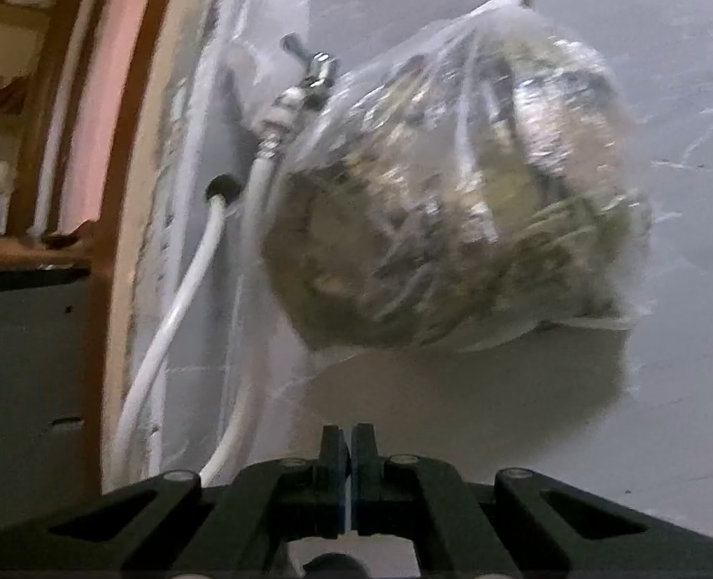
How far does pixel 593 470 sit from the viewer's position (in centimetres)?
34.5

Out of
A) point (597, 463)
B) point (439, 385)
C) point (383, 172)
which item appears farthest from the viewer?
point (439, 385)

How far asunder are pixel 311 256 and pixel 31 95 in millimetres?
1387

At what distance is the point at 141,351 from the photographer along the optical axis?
0.576 m

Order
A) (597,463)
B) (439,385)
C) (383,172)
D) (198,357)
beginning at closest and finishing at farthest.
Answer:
1. (383,172)
2. (597,463)
3. (439,385)
4. (198,357)

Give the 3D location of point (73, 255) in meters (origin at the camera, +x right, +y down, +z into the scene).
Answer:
(-0.543, -0.069, 0.899)

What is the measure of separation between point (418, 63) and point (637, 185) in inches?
6.20

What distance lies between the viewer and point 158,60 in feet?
1.772

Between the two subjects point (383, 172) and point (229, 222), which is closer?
point (383, 172)

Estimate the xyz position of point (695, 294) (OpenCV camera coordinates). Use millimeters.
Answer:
(234, 1, 305)

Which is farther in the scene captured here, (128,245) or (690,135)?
(128,245)

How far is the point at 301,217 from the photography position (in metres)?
0.320

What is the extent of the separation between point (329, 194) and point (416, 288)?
0.076m

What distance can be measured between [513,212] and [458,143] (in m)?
0.054

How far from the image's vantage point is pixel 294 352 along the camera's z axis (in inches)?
22.38

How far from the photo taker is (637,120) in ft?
1.096

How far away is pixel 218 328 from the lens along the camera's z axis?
62.6 cm

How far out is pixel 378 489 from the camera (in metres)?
0.094

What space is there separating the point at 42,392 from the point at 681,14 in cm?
101.1

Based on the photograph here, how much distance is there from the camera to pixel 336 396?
0.523m

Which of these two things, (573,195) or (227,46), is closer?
(573,195)

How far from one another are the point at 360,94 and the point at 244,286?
1.174ft

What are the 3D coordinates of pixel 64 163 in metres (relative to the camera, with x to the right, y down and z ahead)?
(-0.810, -0.356, 1.260)
